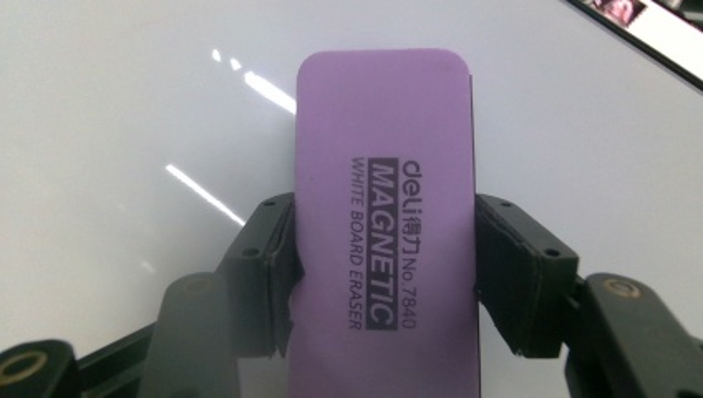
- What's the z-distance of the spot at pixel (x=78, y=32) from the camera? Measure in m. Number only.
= 0.133
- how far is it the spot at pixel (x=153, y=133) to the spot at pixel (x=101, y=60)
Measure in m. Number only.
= 0.035
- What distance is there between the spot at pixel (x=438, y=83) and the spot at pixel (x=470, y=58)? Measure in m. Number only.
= 0.053
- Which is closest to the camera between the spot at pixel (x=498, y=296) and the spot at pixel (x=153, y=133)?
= spot at pixel (x=498, y=296)
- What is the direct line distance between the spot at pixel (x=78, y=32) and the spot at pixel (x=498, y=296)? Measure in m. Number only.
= 0.166
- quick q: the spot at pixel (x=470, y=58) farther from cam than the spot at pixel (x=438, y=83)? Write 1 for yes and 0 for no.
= 1
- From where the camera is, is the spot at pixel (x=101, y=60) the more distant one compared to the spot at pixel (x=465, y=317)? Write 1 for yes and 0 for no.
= 1
